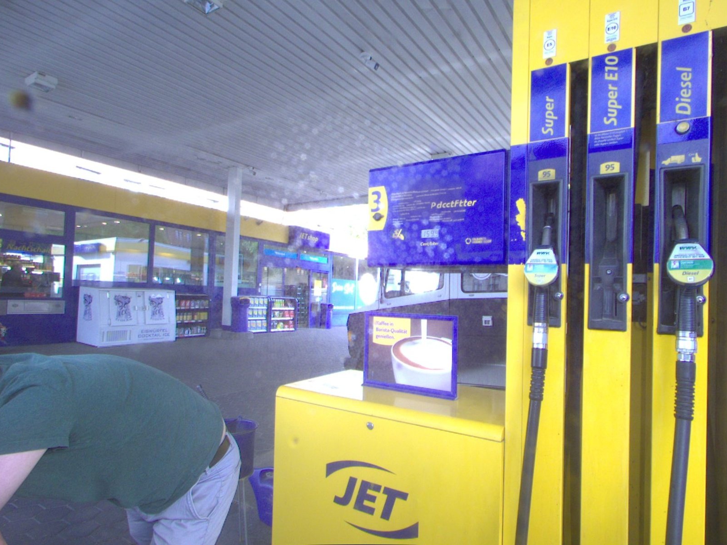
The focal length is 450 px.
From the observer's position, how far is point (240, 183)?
1255cm

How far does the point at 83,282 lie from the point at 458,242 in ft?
35.6

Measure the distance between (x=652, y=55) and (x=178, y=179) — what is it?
1424cm

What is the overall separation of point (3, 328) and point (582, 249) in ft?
31.5

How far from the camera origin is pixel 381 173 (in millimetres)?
1456

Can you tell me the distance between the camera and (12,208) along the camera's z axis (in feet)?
33.1

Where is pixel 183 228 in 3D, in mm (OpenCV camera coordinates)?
(-4875, -1152, 12048)

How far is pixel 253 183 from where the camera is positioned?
47.1 ft

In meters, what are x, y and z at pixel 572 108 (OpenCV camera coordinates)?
(0.62, -0.47, 1.33)

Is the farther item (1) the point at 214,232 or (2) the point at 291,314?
(2) the point at 291,314

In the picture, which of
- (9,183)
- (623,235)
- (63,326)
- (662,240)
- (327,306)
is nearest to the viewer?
(662,240)

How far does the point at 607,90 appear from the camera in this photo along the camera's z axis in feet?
3.63

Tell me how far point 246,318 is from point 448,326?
7858mm

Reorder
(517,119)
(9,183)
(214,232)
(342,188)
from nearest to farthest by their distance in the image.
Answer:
(517,119) → (9,183) → (214,232) → (342,188)

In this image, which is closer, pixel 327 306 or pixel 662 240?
pixel 662 240

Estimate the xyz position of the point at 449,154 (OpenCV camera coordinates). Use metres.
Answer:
(0.26, -0.34, 1.36)

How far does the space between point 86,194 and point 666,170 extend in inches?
442

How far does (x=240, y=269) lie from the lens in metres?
12.7

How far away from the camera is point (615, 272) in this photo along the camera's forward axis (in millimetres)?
1164

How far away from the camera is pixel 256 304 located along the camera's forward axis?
13.6m

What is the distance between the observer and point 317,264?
16.9 meters

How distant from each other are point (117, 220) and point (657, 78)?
41.1ft
